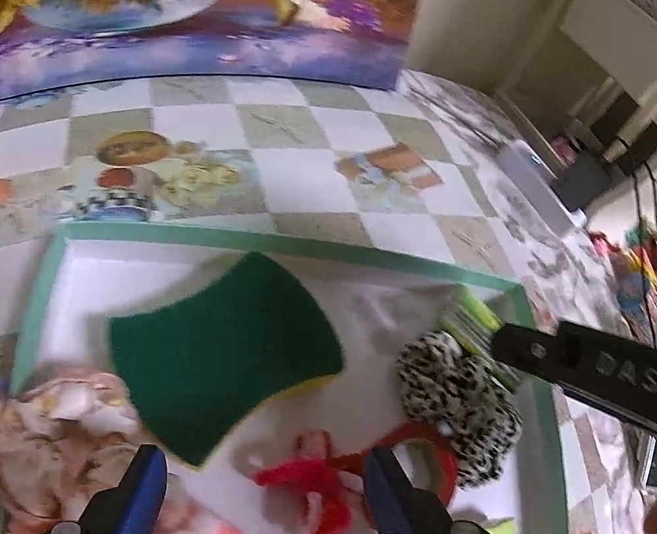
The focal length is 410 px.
the spot at (350,98) camera range - 37 cm
less depth (the spot at (347,508) vs the spot at (37,532)) - the spot at (37,532)
sensor-to-spot at (554,309) distance - 32 cm
